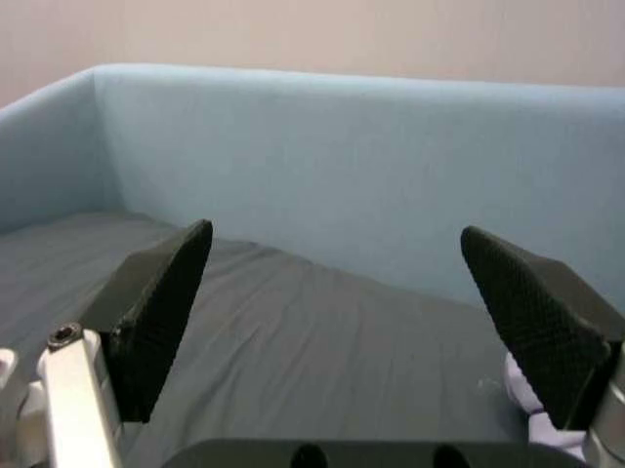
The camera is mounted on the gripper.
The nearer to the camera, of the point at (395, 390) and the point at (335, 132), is the point at (395, 390).
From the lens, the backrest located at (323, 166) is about 0.649 m away.
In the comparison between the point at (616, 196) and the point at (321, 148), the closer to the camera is the point at (616, 196).
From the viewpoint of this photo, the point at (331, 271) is 0.633 m away.
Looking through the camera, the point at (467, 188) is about 0.543 m away.
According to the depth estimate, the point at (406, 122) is 0.568 m from the camera.
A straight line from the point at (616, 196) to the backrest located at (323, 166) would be 0.471 m long.
